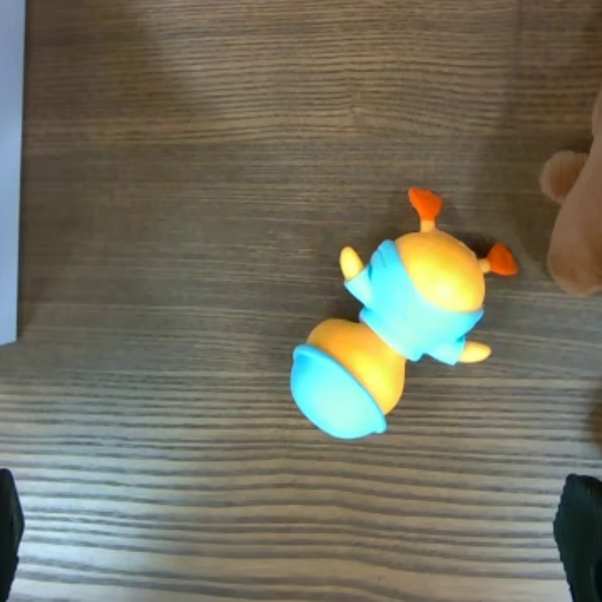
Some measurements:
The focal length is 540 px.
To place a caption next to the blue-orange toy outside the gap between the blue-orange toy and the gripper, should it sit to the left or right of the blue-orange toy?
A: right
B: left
A
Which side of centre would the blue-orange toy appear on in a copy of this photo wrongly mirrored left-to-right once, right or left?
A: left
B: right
A
